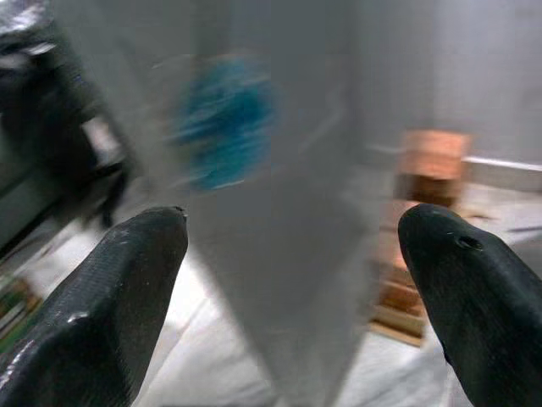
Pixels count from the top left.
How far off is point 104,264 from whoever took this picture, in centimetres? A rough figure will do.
About 7 centimetres.
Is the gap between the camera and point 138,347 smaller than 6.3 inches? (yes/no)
Yes.
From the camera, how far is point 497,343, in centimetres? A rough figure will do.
About 6 centimetres.
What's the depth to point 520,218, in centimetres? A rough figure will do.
About 86 centimetres.
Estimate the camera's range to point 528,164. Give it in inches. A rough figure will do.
About 35 inches.
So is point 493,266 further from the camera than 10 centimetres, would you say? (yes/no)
No.
